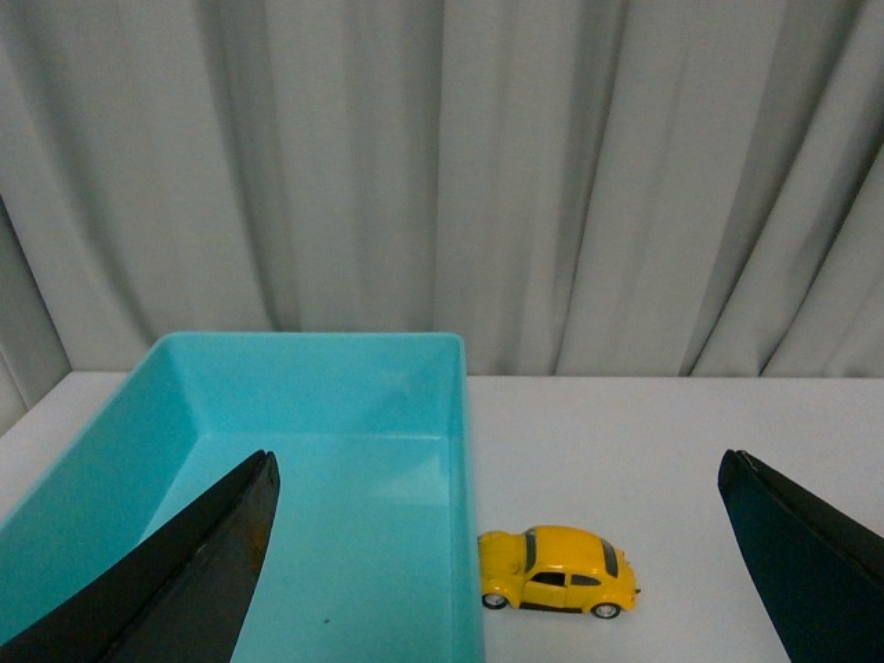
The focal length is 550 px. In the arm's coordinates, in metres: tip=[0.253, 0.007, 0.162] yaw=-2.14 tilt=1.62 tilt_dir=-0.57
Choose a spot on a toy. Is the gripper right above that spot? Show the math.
Toy: at (560, 569)
Where the gripper would land: below the image
Gap right in the image: about 0.069 m
Gap up in the image: about 0.152 m
Image right, in the arm's axes = (cos(yaw), sin(yaw)) = (cos(-2.14), sin(-2.14)) = (-0.539, -0.842)
Image up, in the arm's axes = (-sin(yaw), cos(yaw)) = (0.842, -0.539)
Move = gap right * image right + gap up * image up = 0.069 * (-0.539, -0.842) + 0.152 * (0.842, -0.539) = (0.091, -0.140) m
Target = tip + move = (0.253, 0.007) + (0.091, -0.140) = (0.344, -0.133) m
Length of the move = sqrt(0.091^2 + (-0.140)^2) = 0.167 m
Lined up (within 0.02 m)? 0.167 >= 0.02, so no
